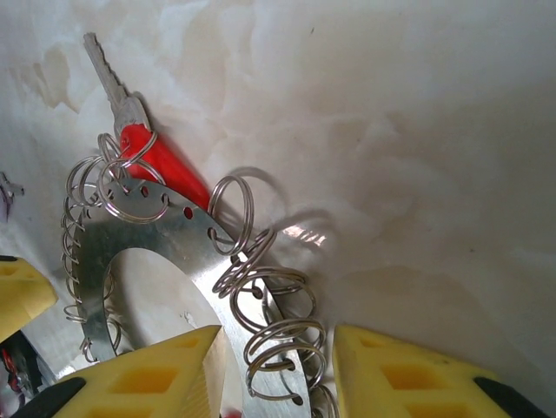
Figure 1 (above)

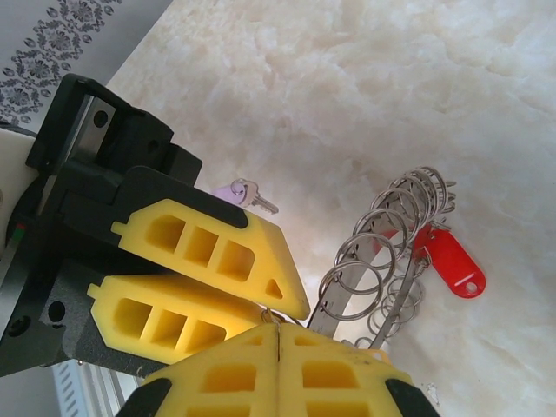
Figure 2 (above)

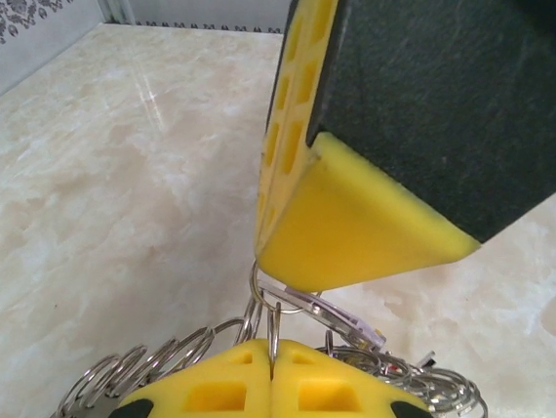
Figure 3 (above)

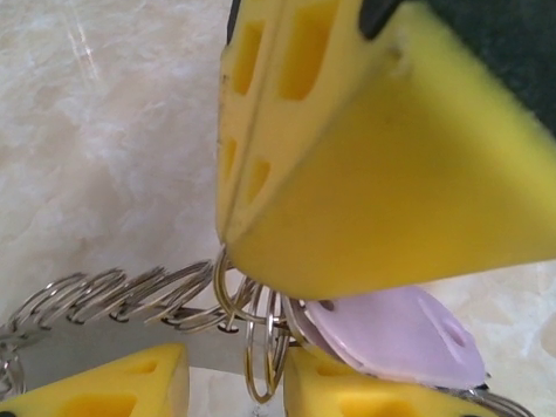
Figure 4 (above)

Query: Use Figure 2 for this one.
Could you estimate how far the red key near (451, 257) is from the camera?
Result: 21.8 centimetres.
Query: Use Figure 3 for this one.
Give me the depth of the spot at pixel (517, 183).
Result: 6.3 centimetres.
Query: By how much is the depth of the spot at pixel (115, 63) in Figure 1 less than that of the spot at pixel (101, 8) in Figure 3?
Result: 54.5 centimetres.
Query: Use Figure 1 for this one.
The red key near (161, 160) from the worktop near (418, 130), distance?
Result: 8.4 centimetres.
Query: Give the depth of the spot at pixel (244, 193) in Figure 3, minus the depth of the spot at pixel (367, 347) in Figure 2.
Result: 9.8 centimetres.
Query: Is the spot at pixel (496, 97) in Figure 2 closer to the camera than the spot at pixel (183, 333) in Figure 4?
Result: No.
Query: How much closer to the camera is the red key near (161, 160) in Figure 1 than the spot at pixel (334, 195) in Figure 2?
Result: 17.1 centimetres.
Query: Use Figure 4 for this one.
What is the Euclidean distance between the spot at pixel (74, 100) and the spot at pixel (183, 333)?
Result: 34.7 centimetres.
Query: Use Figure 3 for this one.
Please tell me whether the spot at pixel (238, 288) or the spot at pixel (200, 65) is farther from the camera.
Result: The spot at pixel (200, 65).
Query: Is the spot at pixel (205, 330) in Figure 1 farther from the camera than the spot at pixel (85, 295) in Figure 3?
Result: No.
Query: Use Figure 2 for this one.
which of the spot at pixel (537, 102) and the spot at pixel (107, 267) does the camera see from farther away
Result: The spot at pixel (537, 102).
